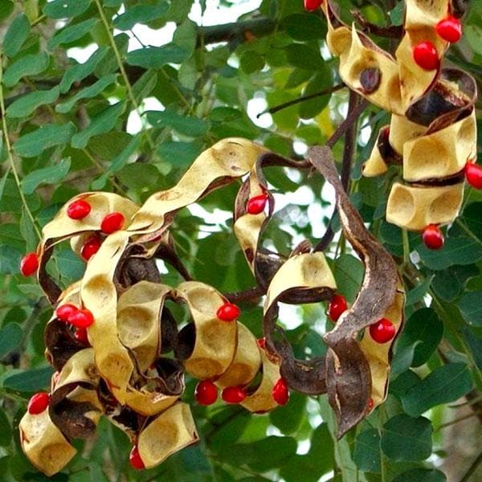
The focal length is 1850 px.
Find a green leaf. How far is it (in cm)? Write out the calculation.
Pixel: (438, 388)
Edge pixels: (403, 407), (469, 371)
Apparent size = √((469 − 403)² + (407 − 371)²) = 75 px
Physical size ≈ 2.9 cm
Depth = focal length × physical size / apparent size = 1850 × 2.9 / 75 = 71.5 cm
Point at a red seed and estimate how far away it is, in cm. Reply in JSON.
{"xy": [336, 307], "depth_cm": 56.6}
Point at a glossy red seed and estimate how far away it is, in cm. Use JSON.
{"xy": [426, 55], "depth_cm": 52.9}
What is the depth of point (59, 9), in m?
0.772
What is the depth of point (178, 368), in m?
0.578
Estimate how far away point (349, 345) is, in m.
0.535
